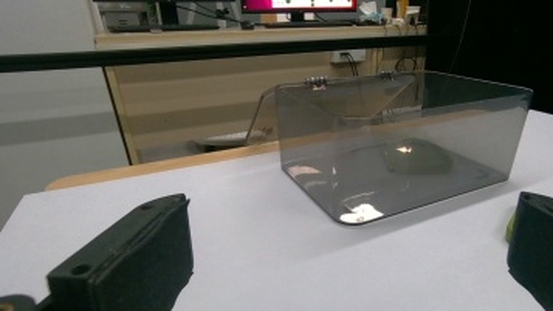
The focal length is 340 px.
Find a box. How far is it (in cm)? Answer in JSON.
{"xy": [398, 141], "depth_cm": 27.9}
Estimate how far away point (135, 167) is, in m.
0.478
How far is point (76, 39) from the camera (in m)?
1.110
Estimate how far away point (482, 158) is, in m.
0.337
